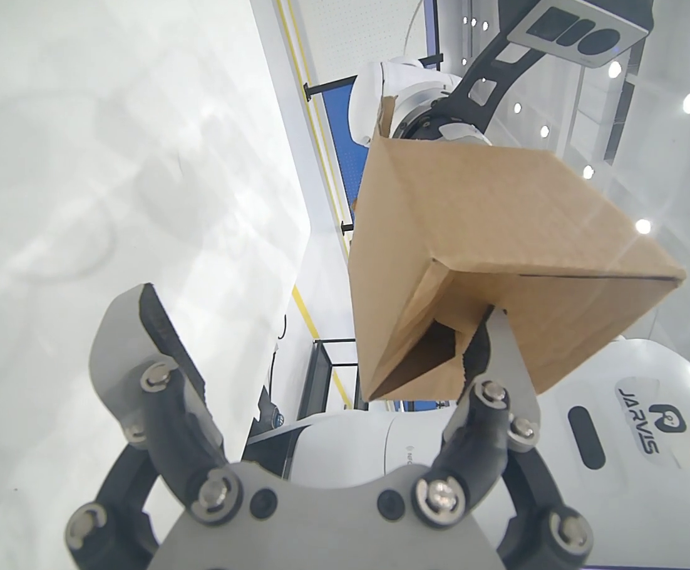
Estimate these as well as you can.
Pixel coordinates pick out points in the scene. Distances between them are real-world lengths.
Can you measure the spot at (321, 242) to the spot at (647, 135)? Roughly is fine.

3.9 meters.

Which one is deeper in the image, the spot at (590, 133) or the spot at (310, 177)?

The spot at (590, 133).

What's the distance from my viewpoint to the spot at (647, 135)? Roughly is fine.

3.3 meters.

